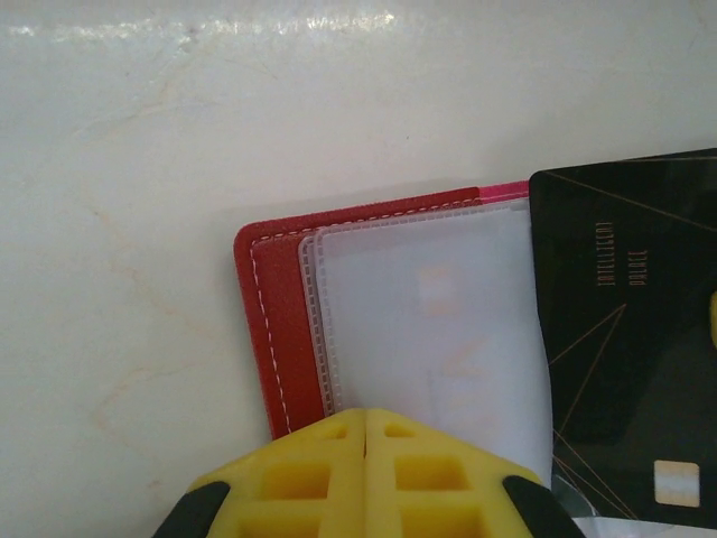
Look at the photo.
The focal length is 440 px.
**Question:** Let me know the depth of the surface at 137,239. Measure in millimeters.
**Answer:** The camera is 88 millimeters from the surface at 137,239.

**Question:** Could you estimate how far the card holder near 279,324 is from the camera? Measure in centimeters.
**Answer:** Around 9 centimeters.

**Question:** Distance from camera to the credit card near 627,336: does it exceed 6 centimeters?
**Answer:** Yes.

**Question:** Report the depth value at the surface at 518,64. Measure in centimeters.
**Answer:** 12 centimeters or so.

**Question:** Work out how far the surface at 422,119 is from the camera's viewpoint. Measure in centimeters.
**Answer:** Depth: 11 centimeters.

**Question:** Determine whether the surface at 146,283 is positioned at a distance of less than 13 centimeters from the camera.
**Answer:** Yes.

